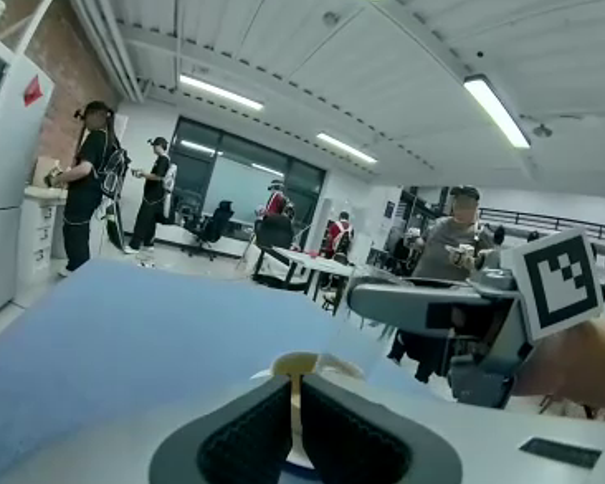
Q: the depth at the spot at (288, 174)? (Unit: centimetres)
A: Roughly 460 centimetres.
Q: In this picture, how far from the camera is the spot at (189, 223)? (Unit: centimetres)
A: Roughly 430 centimetres.
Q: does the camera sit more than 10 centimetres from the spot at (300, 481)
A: Yes.
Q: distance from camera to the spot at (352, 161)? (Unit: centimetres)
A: Roughly 452 centimetres.
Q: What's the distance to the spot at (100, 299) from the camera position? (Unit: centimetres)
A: Roughly 32 centimetres.
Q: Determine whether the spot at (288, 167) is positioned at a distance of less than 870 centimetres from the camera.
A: Yes.
